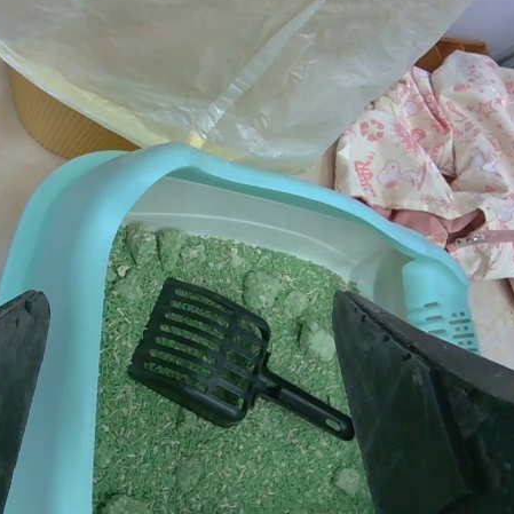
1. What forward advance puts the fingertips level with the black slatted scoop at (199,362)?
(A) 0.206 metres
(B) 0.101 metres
B
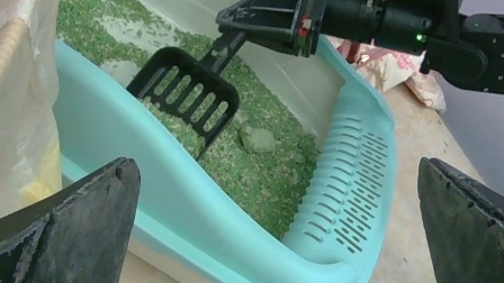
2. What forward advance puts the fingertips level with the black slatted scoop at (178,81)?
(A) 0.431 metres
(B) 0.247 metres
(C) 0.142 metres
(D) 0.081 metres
B
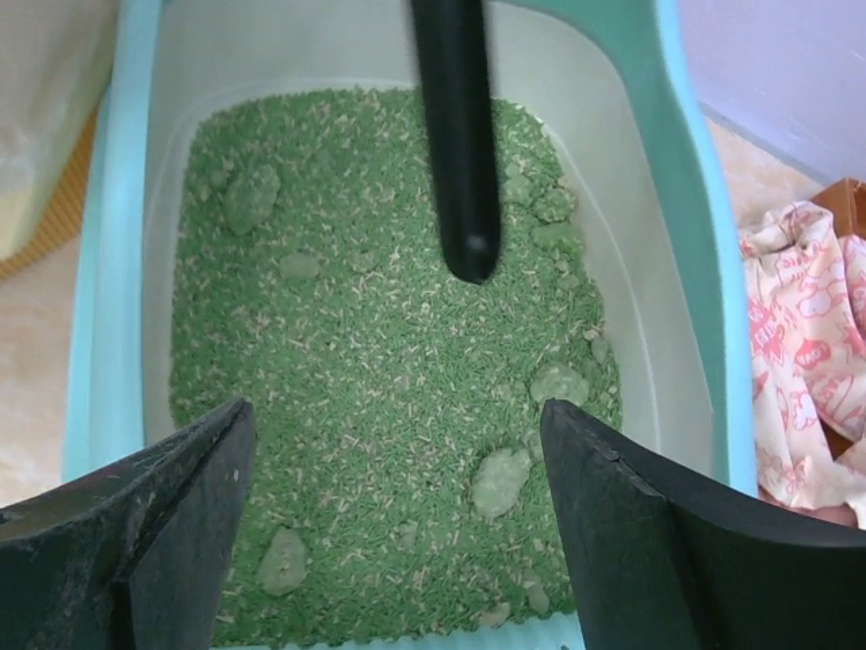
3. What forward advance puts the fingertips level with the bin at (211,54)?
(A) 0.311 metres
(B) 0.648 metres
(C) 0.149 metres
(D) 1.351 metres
A
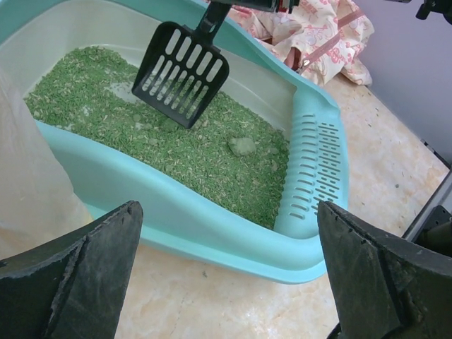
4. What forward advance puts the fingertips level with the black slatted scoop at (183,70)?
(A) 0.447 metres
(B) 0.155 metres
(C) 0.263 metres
C
